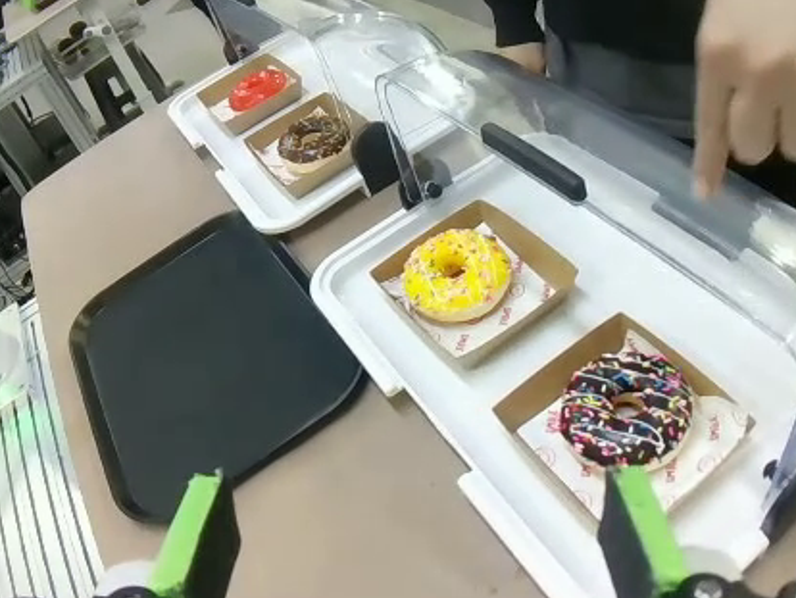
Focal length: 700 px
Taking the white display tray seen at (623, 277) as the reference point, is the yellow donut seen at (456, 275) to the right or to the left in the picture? left
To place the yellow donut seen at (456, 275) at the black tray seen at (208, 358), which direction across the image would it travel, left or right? left
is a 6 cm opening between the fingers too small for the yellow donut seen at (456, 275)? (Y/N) Y
